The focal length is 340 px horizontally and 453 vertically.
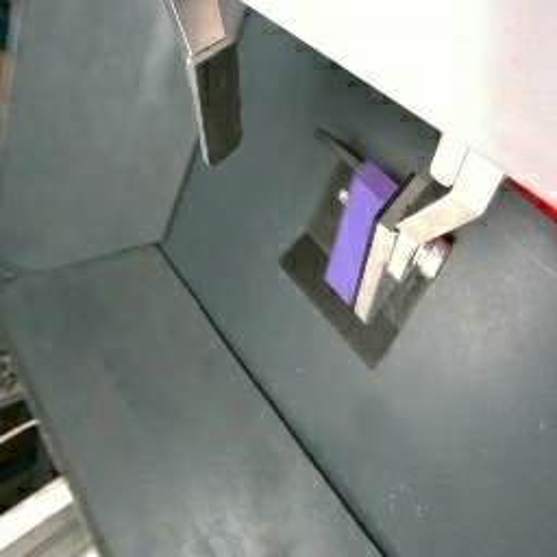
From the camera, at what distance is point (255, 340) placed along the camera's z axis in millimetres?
412

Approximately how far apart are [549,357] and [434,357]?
0.272 ft

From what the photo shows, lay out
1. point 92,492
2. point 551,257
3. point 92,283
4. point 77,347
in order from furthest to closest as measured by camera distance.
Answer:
point 92,283 > point 77,347 > point 92,492 > point 551,257

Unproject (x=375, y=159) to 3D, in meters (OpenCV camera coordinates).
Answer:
(0.098, -0.084, 0.321)

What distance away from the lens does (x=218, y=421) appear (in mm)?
391

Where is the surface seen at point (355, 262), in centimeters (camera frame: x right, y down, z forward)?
(7.1, -1.0, 28.9)

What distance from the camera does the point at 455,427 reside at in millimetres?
303

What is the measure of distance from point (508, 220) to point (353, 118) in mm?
150

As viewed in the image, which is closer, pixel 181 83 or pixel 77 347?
pixel 181 83

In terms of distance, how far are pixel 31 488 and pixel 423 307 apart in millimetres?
3037

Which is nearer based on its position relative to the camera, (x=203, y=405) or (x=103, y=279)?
(x=203, y=405)

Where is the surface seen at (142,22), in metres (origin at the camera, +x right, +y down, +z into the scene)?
(-0.142, -0.211, 0.369)

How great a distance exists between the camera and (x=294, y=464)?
370mm

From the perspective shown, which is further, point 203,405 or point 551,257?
point 203,405

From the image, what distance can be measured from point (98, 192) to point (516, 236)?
458 millimetres

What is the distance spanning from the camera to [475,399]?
0.29m

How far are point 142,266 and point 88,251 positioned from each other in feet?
0.26

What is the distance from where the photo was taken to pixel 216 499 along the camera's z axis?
0.36 m

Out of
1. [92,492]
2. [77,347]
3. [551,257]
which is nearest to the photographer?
[551,257]

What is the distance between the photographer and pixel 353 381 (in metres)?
0.35

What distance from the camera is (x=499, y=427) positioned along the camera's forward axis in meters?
0.28

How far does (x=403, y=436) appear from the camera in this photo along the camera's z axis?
327mm

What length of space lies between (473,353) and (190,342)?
1.012 feet
